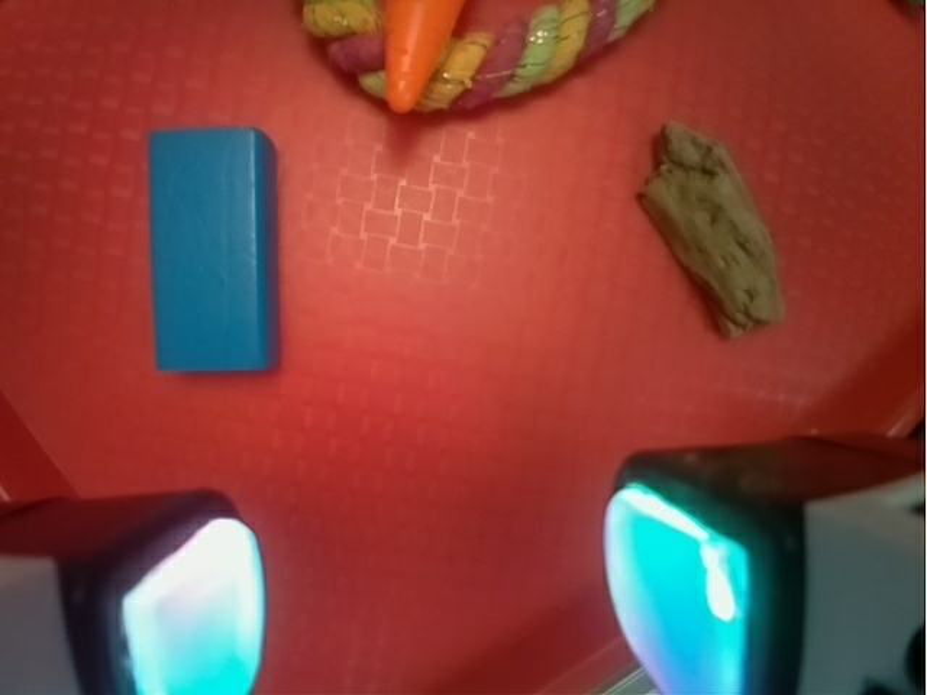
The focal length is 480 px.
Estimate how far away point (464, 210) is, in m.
0.135
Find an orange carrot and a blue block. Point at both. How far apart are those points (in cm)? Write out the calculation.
Orange carrot: at (420, 25), depth ≈ 10.1 cm
Blue block: at (213, 174), depth ≈ 11.2 cm
Offset in the image plane ≈ 5.8 cm
Depth offset = 11.2 - 10.1 = 1.1 cm
Distance = sqrt(offset in the image plane^2 + depth offset^2) = sqrt(5.8^2 + 1.1^2) = 5.9 cm
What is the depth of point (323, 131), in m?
0.129
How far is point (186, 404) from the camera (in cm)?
13.4
